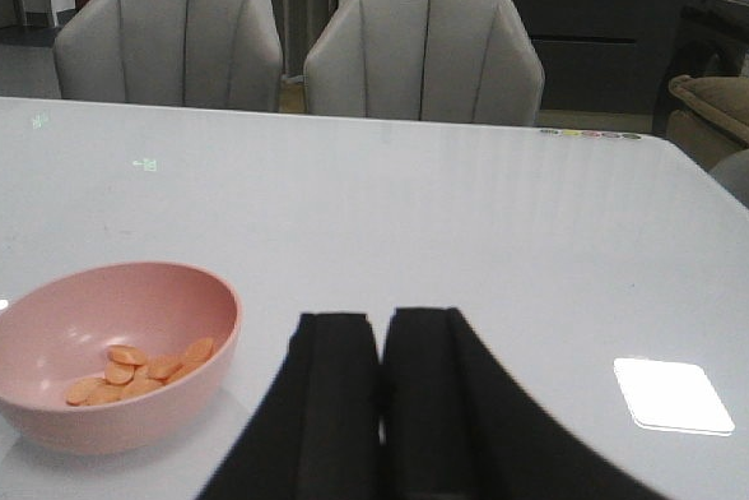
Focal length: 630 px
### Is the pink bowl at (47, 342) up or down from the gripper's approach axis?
Down

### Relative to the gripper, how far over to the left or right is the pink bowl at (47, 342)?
Left 18.1 cm

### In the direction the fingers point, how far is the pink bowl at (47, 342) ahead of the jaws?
19.9 cm

